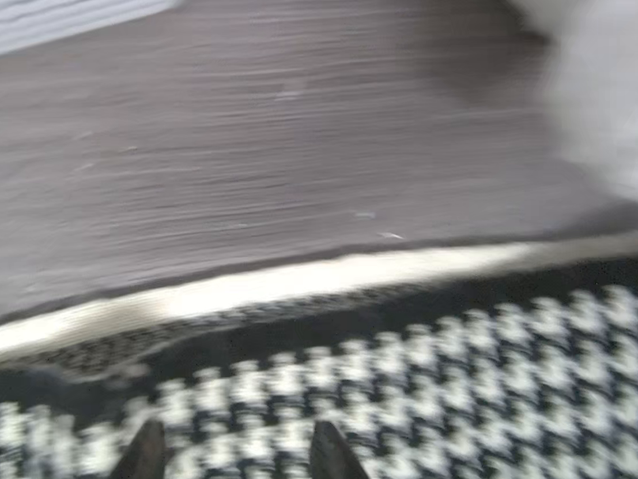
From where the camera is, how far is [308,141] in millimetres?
199

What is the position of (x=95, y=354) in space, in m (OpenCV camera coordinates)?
(-0.106, 0.051, 0.172)

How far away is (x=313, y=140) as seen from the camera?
20.0 cm

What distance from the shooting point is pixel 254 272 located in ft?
0.633

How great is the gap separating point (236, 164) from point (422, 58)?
0.376ft

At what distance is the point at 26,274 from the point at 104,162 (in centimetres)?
6.1

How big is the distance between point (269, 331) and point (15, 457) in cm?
12.6

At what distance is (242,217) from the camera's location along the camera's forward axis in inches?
7.50

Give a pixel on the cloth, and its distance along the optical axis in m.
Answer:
[491,409], 0.228 m

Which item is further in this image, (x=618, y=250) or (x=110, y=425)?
(x=618, y=250)

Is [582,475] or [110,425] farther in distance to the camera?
[582,475]

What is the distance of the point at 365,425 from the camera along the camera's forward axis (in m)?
0.206

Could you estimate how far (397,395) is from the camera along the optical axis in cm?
21.3

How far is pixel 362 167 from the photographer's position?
20.8 centimetres

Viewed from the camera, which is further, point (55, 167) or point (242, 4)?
point (242, 4)

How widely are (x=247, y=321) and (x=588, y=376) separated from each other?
0.186 metres

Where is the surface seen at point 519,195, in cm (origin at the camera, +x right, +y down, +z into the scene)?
(10.7, -2.3, 23.4)

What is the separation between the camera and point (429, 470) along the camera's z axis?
21.6 cm
